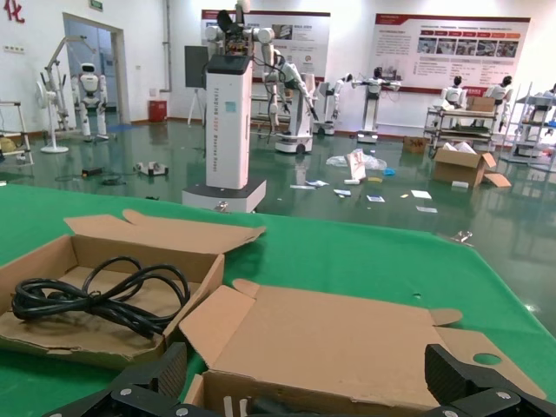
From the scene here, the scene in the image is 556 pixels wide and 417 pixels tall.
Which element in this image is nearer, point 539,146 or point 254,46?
point 254,46

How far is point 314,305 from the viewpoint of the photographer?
459 millimetres

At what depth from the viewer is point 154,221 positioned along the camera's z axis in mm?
717

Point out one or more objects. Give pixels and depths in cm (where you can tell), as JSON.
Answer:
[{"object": "lid", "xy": [331, 340], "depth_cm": 37.4}, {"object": "cable", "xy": [105, 296]}]

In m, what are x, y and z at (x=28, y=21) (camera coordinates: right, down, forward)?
(-3.572, -2.687, 4.782)

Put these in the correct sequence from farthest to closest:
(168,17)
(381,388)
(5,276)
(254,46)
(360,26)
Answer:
(168,17) → (360,26) → (254,46) → (5,276) → (381,388)

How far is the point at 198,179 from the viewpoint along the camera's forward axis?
13.129 ft

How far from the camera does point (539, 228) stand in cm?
299.8

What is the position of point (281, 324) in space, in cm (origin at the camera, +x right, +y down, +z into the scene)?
(0.2, 13.3, 39.7)

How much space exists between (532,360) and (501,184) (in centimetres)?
464.7

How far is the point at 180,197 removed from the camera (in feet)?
11.06

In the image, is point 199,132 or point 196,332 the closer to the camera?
point 196,332

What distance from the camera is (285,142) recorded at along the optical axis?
5.17m

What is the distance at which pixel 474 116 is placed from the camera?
529.3 cm

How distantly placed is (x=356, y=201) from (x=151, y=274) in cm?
306.7

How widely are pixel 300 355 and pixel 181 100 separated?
7.40 m

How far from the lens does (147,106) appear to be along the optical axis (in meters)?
6.78

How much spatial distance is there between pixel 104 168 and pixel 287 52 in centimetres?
406.3
